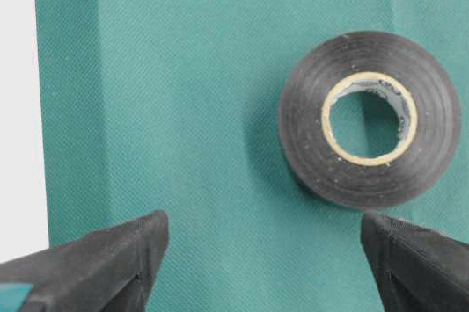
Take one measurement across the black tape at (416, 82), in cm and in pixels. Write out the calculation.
True span ≈ 6.8 cm
Opposite edges: (279, 120), (459, 120)
Span in the image = 459 − 279 = 180 px
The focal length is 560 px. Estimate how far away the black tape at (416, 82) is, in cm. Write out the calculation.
Distance from the camera = focal length × true span / span in the image = 560 × 6.8 / 180 = 21.2 cm
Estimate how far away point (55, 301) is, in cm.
9.6
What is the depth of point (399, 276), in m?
0.14
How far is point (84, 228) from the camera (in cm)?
22.9
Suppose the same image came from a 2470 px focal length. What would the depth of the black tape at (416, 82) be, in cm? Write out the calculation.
Distance from the camera = focal length × true span / span in the image = 2470 × 6.8 / 180 = 93.3 cm
